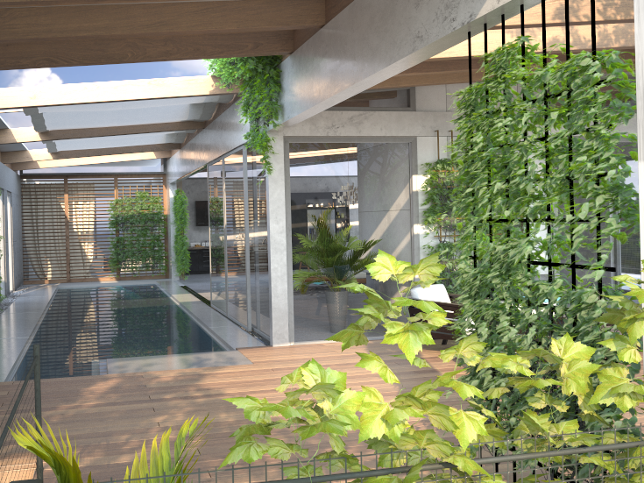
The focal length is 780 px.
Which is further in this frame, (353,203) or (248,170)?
(248,170)

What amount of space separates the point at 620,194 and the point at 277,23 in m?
4.44

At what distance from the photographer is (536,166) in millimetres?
3948

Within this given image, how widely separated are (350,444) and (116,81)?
679 centimetres

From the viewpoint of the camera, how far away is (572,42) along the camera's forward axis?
836 cm

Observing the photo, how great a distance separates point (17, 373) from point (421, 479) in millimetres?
7506

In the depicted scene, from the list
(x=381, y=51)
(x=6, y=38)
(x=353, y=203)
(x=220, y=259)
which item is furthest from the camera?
(x=220, y=259)

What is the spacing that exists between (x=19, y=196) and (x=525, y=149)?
19.4 m

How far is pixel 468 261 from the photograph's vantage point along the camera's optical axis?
4.89 m

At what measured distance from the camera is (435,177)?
33.7 ft

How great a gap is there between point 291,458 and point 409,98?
6235 mm

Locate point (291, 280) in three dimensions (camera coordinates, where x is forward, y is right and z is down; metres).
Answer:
(9.85, -0.39, 0.50)

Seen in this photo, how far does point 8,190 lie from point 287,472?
17.4 meters

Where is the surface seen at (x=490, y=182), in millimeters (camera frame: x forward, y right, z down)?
(4598, 983, -345)

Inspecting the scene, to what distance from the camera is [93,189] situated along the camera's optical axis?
2210 cm

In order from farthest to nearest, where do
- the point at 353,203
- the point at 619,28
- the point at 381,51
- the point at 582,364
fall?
the point at 353,203
the point at 619,28
the point at 381,51
the point at 582,364

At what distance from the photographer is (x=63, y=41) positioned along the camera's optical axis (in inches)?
304

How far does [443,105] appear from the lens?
10.4m

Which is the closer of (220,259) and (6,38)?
(6,38)

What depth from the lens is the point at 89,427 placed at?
19.9 ft

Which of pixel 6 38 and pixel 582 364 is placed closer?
pixel 582 364

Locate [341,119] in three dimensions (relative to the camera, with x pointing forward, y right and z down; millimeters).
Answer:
(9984, 246, -1567)

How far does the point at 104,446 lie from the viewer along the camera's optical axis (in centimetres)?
553
